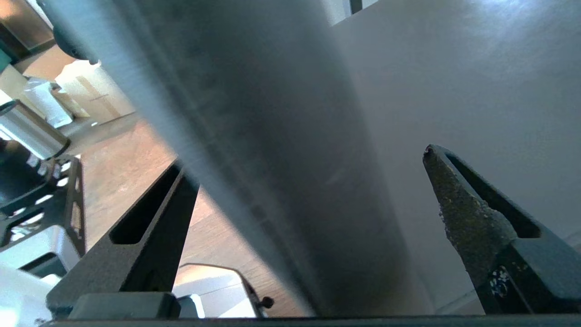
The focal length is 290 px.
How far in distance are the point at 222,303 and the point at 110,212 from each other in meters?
0.964

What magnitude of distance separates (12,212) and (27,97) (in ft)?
6.150

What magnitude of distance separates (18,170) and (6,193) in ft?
0.140

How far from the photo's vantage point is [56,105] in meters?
1.848

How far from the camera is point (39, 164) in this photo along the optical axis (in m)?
0.507

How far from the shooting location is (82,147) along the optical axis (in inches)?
70.70

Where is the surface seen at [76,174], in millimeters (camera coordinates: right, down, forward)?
(-413, 16, 548)

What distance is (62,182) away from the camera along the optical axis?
0.523 meters

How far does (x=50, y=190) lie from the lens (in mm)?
502

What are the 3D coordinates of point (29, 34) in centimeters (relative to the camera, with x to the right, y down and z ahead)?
(-193.6, -96.5, 210.1)

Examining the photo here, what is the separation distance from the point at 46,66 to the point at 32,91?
18.1cm

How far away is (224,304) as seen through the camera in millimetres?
534

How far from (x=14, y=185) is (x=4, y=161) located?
0.139 feet

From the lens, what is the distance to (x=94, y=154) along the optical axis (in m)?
1.675

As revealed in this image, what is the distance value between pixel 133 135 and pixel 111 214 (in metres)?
0.578

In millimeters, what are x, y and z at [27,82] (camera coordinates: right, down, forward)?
(-1693, -535, 1828)

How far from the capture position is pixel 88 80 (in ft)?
5.528

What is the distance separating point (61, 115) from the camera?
1900 millimetres
